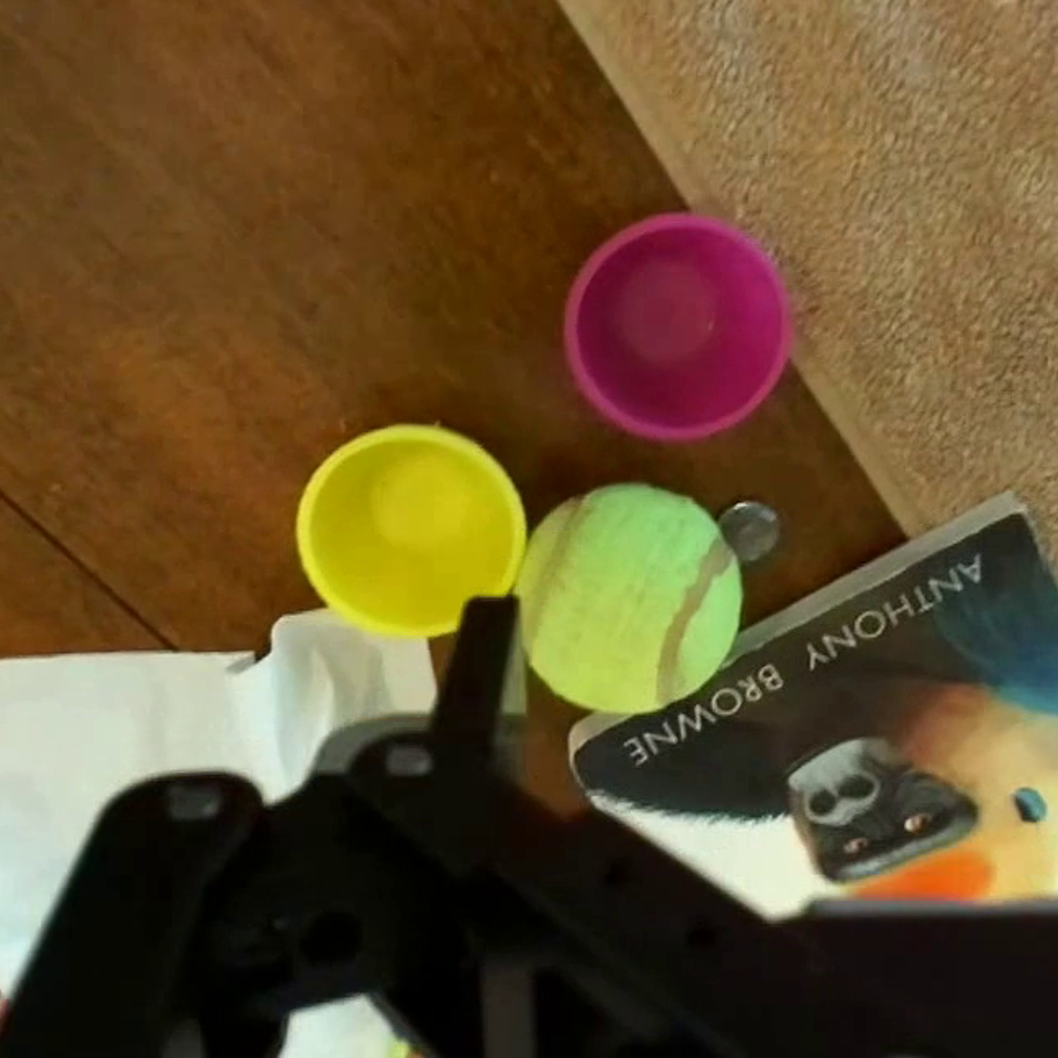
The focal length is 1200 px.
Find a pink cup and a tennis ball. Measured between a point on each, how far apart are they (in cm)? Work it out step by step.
Pink cup: at (678, 310), depth ≈ 34.0 cm
Tennis ball: at (628, 588), depth ≈ 30.4 cm
Difference in the image plane ≈ 7.7 cm
Depth difference = 34.0 - 30.4 = 3.6 cm
Straight-line distance = sqrt(difference in the image plane^2 + depth difference^2) = sqrt(7.7^2 + 3.6^2) = 8.5 cm
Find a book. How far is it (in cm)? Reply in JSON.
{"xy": [898, 760], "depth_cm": 38.1}
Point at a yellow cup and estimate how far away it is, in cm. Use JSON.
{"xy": [410, 511], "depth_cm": 34.7}
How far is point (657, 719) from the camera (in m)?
0.368
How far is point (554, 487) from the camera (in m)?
0.355
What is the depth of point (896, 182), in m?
0.333
